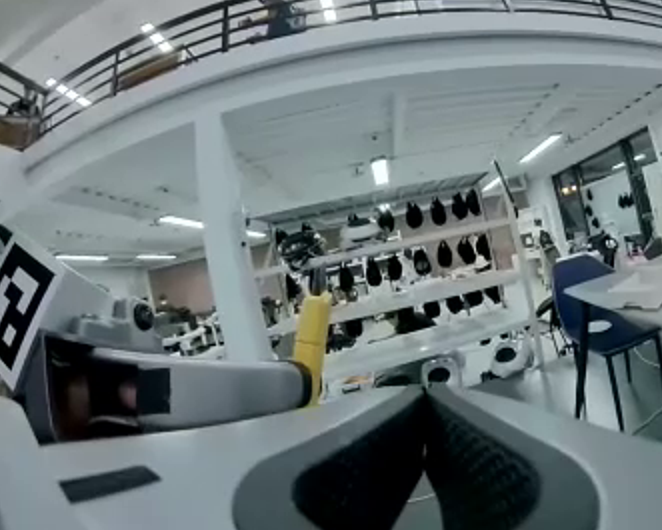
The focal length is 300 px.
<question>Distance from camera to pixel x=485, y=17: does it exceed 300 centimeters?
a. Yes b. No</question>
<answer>b</answer>
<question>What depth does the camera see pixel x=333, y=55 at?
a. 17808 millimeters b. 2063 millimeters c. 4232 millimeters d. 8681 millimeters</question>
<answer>b</answer>
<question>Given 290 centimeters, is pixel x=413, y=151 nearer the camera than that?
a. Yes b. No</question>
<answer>b</answer>
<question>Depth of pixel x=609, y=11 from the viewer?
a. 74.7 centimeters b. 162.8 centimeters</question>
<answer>b</answer>
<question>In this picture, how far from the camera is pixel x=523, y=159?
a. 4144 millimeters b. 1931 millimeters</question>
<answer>a</answer>
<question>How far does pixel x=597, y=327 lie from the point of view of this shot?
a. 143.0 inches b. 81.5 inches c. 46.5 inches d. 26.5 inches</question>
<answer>c</answer>
